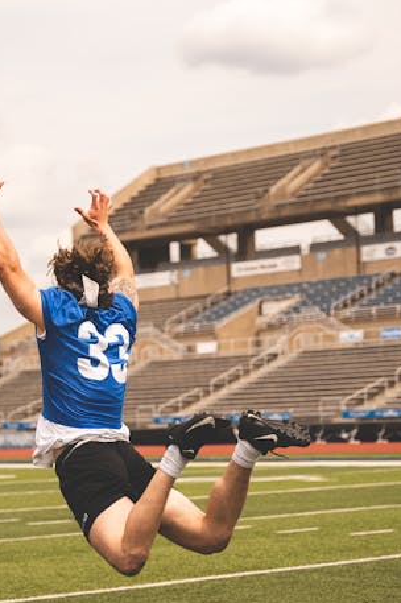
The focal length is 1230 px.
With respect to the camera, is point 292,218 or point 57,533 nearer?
point 57,533

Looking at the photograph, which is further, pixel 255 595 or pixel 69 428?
pixel 255 595

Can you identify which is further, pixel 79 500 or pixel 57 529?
pixel 57 529

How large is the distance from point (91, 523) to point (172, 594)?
10.6 feet

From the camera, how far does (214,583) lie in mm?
8765

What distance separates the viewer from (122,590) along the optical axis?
27.9 feet

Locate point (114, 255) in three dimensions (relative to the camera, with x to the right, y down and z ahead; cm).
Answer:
(-40, -21, 567)

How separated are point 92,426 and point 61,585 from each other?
3859mm

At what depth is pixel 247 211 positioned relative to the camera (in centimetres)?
5086

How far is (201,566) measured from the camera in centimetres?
979

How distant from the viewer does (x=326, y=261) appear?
49705 mm

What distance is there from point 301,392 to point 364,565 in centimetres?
3067

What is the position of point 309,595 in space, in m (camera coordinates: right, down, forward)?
(0.71, 1.93, 8.13)

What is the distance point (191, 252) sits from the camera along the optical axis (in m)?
57.3

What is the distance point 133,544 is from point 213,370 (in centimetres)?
4042

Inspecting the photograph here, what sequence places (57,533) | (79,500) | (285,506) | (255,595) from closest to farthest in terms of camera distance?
(79,500) → (255,595) → (57,533) → (285,506)

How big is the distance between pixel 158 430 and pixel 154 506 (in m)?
34.8

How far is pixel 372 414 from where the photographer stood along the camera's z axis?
35.7 metres

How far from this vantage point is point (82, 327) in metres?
5.34

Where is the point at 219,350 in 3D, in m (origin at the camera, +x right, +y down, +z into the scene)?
(0.74, 1.89, 47.70)

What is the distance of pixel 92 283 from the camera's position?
543 cm

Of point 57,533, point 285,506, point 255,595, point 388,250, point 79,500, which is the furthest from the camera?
point 388,250

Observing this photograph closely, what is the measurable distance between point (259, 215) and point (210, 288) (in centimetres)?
463
